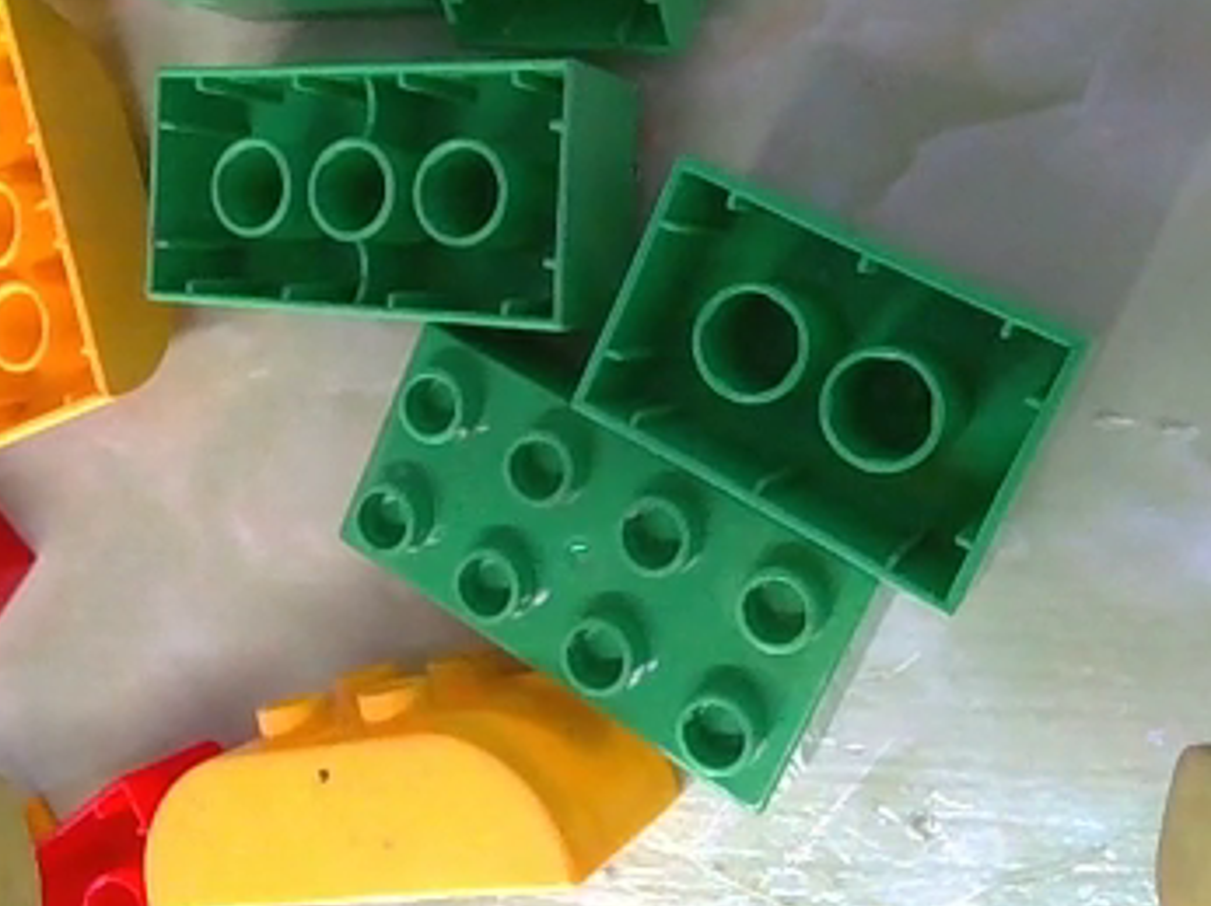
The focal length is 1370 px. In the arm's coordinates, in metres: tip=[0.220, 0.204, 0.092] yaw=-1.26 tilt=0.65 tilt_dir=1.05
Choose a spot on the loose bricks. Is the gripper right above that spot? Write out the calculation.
Loose bricks: at (358, 190)
Going straight down, the gripper lands at: (853, 644)
Offset right in the image ≈ -0.065 m
Offset up in the image ≈ 0.053 m
Image right, in the arm's axes = (cos(yaw), sin(yaw)) = (cos(-1.26), sin(-1.26)) = (0.306, -0.952)
Image up, in the arm's axes = (-sin(yaw), cos(yaw)) = (0.952, 0.306)
Move = offset right × image right + offset up × image up = -0.065 × (0.306, -0.952) + 0.053 × (0.952, 0.306) = (0.031, 0.078) m
New position = tip + move = (0.220, 0.204) + (0.031, 0.078) = (0.251, 0.282) m
Distance to move = √(0.031² + 0.078²) = 0.084 m
Lined up (within 0.02 m)? 0.084 ≥ 0.02, so no
